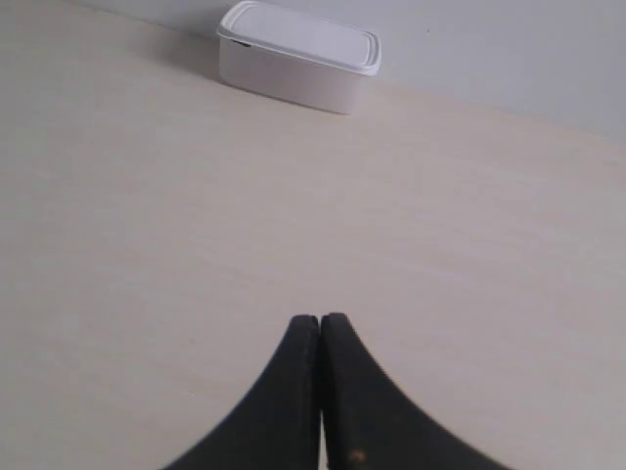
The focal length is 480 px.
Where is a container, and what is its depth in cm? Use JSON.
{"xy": [295, 55], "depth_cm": 52.4}
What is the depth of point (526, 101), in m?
0.660
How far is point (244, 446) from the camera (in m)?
0.066
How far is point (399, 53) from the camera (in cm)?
63.8
